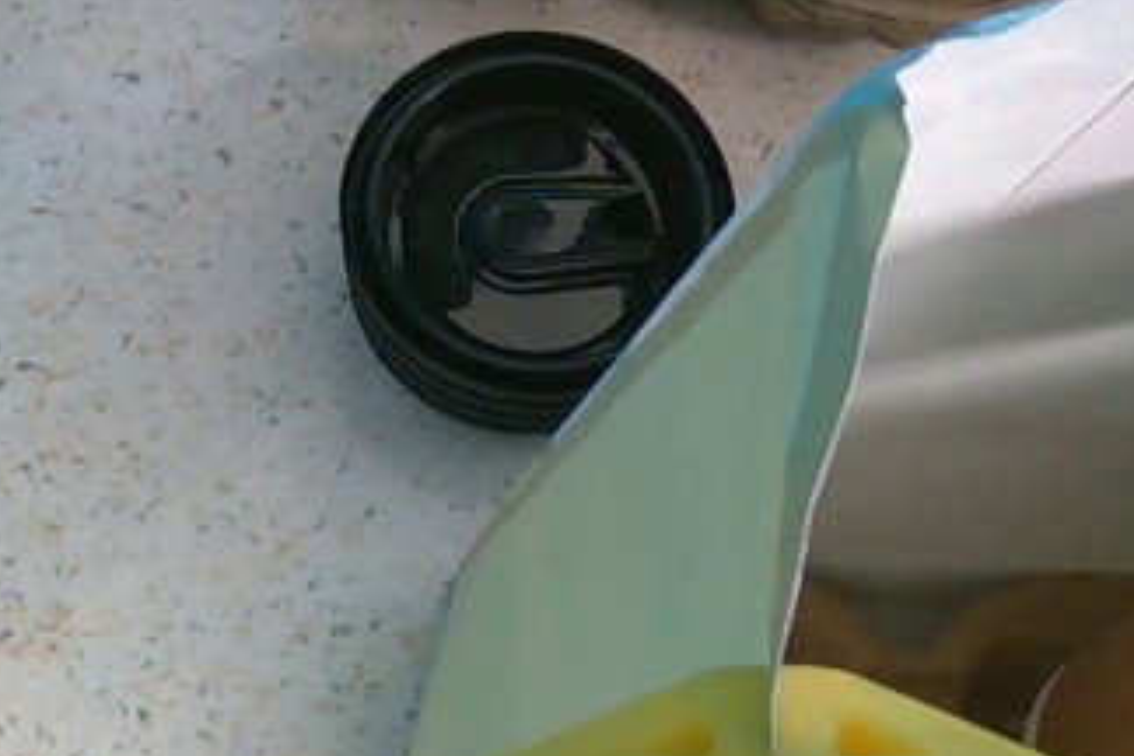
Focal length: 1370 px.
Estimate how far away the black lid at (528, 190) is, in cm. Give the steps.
Physical size ≈ 9.2 cm
Endpoints: (387, 365), (633, 60)
Apparent size = sqrt((633 - 387)^2 + (365 - 60)^2) = 392 px
Depth = focal length * physical size / apparent size = 1370 * 9.2 / 392 = 32.2 cm
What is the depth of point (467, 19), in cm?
38.8
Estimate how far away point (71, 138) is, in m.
0.34
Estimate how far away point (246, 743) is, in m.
0.30
